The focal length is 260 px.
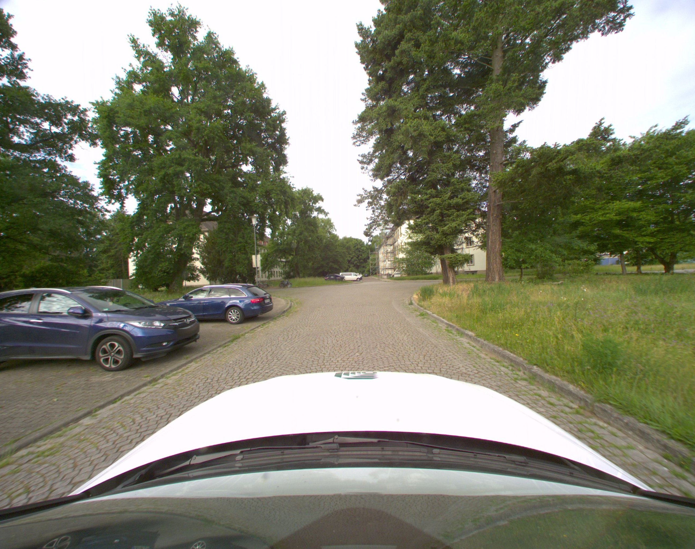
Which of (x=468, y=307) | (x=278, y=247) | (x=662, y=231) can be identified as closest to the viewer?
(x=468, y=307)

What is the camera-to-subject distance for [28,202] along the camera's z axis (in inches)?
617

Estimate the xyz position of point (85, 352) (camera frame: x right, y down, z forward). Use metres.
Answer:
(-5.01, 1.48, 4.89)

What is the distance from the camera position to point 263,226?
113 ft

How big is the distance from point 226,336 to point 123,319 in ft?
9.37

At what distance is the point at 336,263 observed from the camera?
7786 centimetres

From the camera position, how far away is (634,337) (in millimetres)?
4132

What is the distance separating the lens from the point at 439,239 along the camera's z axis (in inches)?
634

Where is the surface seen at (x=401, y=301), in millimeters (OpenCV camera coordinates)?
(2642, 1537, 14042)

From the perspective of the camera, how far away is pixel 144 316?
519cm

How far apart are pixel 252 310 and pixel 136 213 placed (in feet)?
82.6

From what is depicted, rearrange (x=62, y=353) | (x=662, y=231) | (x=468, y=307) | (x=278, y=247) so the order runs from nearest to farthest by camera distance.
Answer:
(x=62, y=353), (x=468, y=307), (x=662, y=231), (x=278, y=247)

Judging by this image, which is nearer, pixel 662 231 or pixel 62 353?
pixel 62 353

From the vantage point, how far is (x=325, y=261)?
243ft

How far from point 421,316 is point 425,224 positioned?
9.39 metres

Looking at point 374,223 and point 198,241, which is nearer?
point 374,223

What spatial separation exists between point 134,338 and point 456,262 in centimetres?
1546

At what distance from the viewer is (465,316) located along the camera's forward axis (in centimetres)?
750

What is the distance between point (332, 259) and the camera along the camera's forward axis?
74.7m

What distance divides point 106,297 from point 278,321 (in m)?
4.98

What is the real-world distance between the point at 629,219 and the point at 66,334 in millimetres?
33794

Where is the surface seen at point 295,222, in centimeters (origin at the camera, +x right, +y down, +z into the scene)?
(-1411, -1232, 6400)

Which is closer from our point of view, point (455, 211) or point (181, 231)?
point (455, 211)
